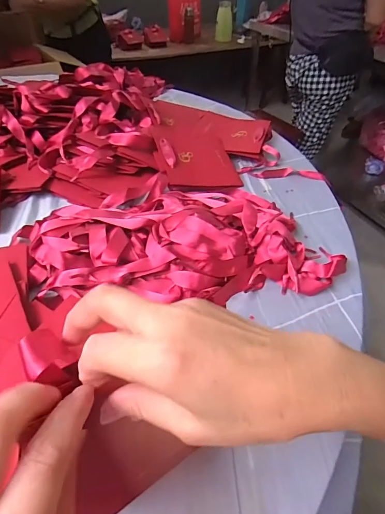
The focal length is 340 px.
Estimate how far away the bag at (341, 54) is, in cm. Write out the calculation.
Edges: (317, 53), (373, 53)
Real size ≈ 21.5 cm
Size in the image = 373 − 317 = 56 px
Distance = focal length × real size ÷ size in the image = 340 × 21.5 ÷ 56 = 130.5 cm
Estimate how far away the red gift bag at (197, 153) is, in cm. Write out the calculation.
Edges: (151, 129), (242, 185)
Real size ≈ 18.6 cm
Size in the image = √((242 − 151)² + (185 − 129)²) = 107 px
Distance = focal length × real size ÷ size in the image = 340 × 18.6 ÷ 107 = 59.1 cm
